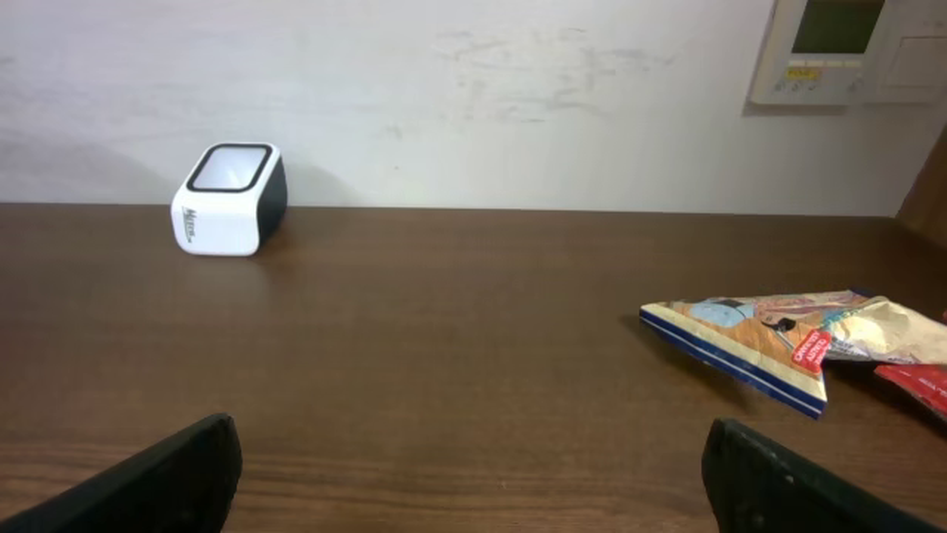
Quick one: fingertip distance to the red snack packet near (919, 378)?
37.4cm
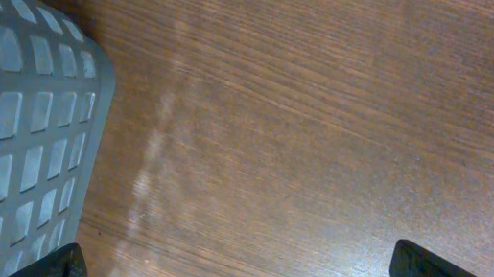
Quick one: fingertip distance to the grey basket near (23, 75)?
13.9cm
